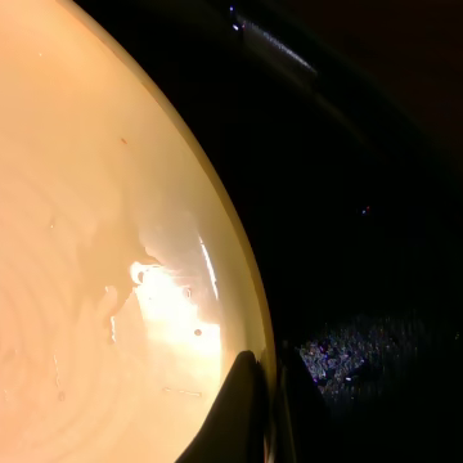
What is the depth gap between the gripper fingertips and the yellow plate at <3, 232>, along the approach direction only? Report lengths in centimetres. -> about 2.1 cm
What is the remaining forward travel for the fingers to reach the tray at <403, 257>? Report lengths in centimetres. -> about 1.1 cm
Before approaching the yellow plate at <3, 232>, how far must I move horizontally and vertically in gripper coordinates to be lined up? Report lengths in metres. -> 0.063 m left / 0.028 m up
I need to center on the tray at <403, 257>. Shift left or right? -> right
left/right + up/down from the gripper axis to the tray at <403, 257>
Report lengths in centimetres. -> 3.3 cm right / 2.7 cm up
